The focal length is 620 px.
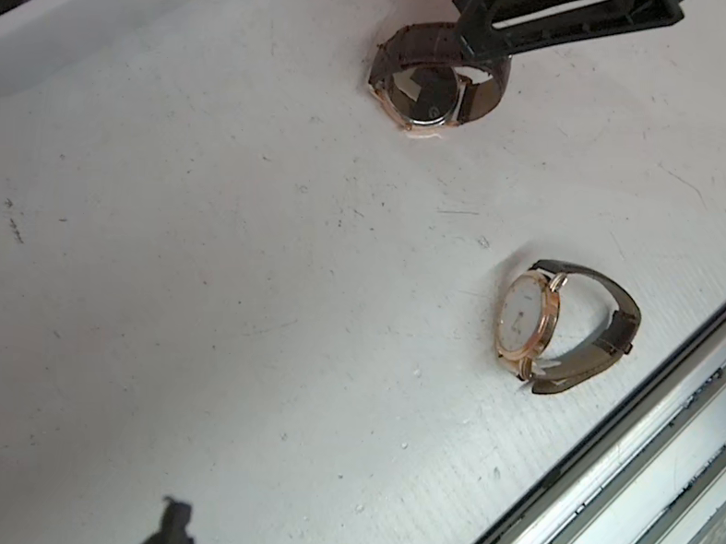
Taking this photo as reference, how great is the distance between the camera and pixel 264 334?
0.920ft

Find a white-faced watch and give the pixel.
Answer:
[566,322]

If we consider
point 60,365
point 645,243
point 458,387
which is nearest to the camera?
point 60,365

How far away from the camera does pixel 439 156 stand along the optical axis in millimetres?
300

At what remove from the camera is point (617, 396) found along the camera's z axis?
0.299 m

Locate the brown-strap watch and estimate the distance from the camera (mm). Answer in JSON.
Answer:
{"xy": [437, 88], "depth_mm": 272}

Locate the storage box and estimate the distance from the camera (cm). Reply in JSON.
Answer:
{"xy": [146, 0], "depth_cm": 25.8}

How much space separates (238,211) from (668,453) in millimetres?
235

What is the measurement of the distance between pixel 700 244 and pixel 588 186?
7.2 centimetres

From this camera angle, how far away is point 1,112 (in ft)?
0.908

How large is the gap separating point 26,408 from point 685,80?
35.1 cm

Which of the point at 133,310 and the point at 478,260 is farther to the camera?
the point at 478,260

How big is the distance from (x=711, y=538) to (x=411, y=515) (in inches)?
5.99

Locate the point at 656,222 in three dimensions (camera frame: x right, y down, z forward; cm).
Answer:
(15.9, -2.5, 31.2)

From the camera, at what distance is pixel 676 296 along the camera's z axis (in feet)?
1.014

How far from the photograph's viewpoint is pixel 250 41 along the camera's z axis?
294 mm

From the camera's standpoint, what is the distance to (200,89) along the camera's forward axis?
28.8 cm

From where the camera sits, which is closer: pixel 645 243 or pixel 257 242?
pixel 257 242

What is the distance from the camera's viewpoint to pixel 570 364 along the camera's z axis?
0.931 feet

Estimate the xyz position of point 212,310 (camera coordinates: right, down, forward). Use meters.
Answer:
(-0.061, 0.014, 0.279)
